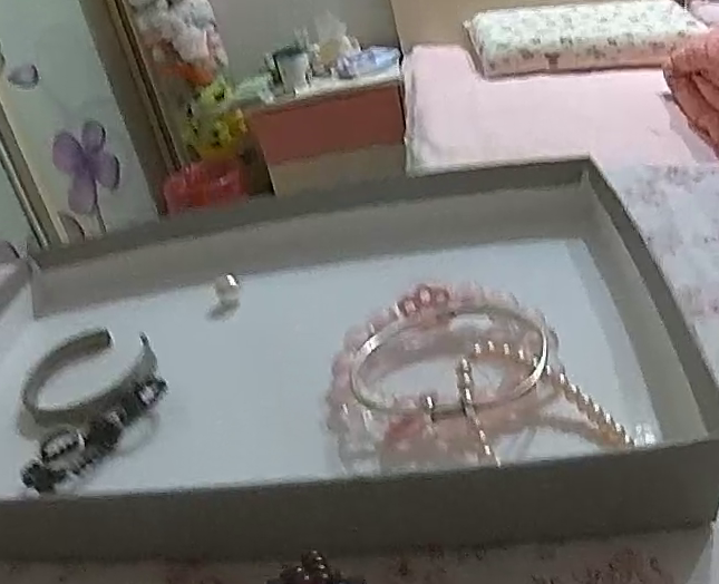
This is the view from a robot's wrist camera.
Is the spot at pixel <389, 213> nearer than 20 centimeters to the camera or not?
No.

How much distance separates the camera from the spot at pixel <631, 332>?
24.9 centimeters.

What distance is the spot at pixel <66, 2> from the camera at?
181.0 centimeters.

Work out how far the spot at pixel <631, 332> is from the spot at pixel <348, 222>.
15.9 centimeters.

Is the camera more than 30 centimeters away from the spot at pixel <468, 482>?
No.

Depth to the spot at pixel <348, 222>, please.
35.3 centimeters.

